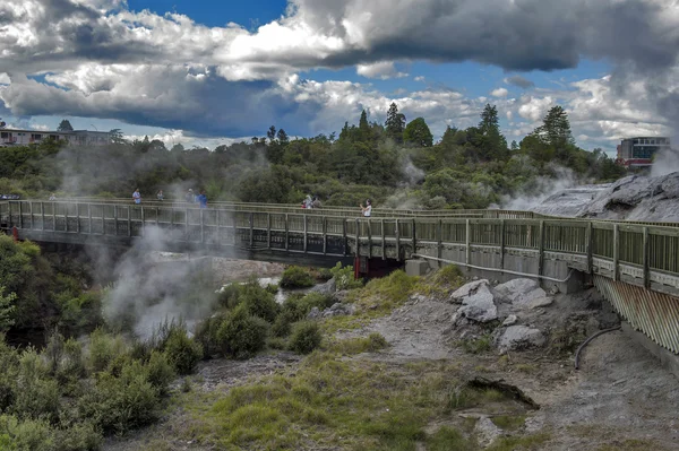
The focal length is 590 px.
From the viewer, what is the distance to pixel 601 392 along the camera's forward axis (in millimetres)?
11945

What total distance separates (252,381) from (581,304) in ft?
29.2

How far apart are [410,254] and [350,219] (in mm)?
3137

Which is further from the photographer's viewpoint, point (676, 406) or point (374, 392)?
point (374, 392)

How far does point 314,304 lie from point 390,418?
1195 cm

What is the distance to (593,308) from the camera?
49.9 ft

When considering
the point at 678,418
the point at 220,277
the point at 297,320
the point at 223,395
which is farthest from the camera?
the point at 220,277

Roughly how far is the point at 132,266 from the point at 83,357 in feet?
79.3

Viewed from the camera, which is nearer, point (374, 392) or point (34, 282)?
point (374, 392)

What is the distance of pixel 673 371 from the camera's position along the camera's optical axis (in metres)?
11.2

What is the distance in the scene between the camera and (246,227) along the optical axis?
2834 centimetres

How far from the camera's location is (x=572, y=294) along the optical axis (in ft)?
51.2

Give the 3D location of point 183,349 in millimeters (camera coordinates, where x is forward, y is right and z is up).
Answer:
(17906, -4716, -3773)

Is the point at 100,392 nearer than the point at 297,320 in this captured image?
Yes

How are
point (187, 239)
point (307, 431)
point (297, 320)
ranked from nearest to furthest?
point (307, 431) < point (297, 320) < point (187, 239)

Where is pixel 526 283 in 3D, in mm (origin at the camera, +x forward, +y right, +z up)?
(18141, 5751, -1772)

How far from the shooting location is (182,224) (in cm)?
3144

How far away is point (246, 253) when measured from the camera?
28.4 metres

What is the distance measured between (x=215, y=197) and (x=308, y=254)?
44.1 meters

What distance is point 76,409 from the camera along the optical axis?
13727 mm

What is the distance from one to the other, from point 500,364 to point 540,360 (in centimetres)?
95

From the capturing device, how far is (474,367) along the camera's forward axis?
1460 cm

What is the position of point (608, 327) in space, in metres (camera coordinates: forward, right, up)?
(14.66, 6.67, -2.53)
